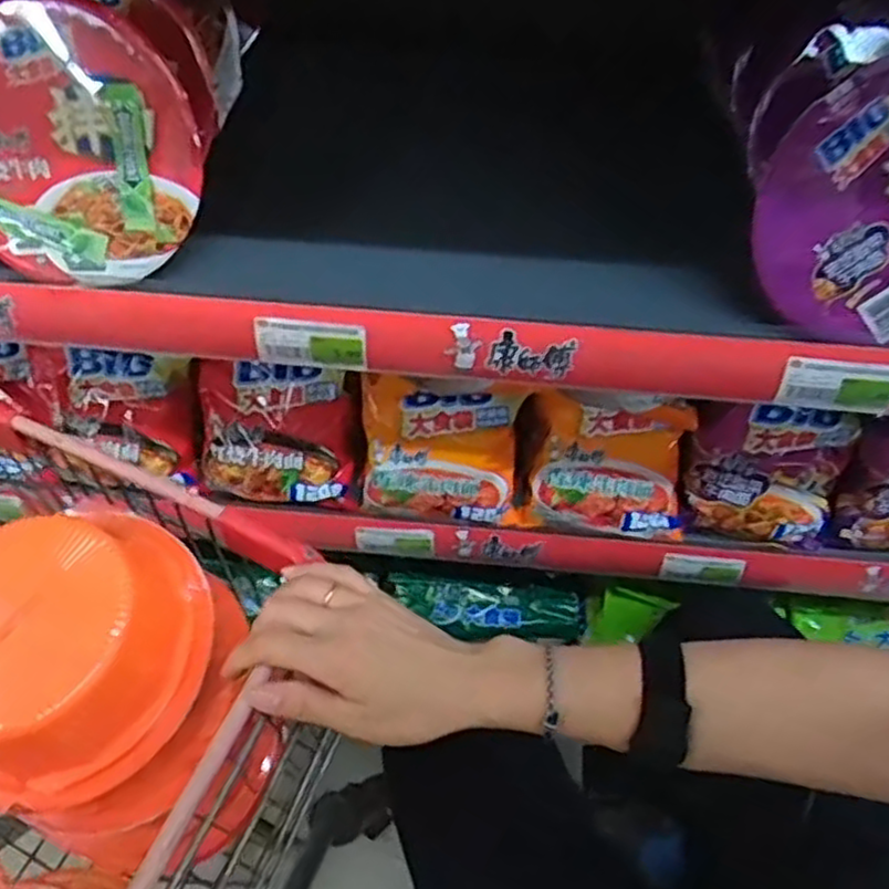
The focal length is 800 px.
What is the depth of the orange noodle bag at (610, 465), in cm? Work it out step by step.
Edges: (535, 408), (697, 424)
Actual span ≈ 15.5 cm
Span in the image = sqrt((697 - 535)^2 + (424 - 408)^2) = 163 px
Distance from the camera = focal length * actual span / span in the image = 800 * 15.5 / 163 = 76.1 cm
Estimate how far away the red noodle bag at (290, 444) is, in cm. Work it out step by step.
Edges: (202, 441), (363, 441)
Actual span ≈ 15.5 cm
Span in the image = 363 - 202 = 161 px
Distance from the camera = focal length * actual span / span in the image = 800 * 15.5 / 161 = 77.0 cm
